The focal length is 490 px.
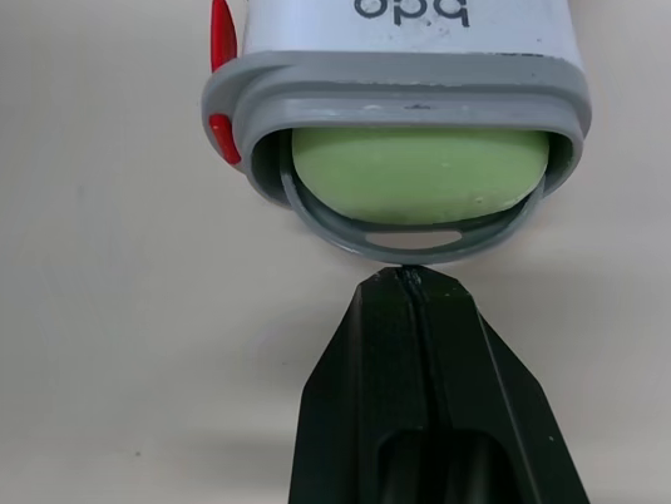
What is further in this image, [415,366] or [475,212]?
[475,212]

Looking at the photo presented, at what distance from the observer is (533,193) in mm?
94

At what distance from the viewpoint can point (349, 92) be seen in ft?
0.270

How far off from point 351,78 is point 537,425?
5.9cm

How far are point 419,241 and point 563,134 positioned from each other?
33 mm

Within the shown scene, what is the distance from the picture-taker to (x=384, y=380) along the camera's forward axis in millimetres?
61

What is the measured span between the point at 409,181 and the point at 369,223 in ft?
0.041

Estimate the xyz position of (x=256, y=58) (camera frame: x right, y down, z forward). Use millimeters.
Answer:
(-13, -32, 81)

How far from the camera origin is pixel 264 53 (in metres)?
0.081

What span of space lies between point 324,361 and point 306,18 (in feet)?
0.186

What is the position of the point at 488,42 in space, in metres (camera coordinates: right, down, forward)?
(0.026, -0.036, 0.083)

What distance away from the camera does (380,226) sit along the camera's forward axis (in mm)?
96

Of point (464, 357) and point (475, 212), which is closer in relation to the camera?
point (464, 357)

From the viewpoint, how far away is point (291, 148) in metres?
0.094

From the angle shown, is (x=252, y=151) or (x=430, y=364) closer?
(x=430, y=364)

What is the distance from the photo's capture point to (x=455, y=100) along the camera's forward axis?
8.1cm

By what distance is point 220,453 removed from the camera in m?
0.115

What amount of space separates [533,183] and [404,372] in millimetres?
49

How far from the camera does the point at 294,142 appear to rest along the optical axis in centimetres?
9.1

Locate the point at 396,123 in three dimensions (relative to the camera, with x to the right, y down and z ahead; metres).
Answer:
(0.010, -0.021, 0.081)
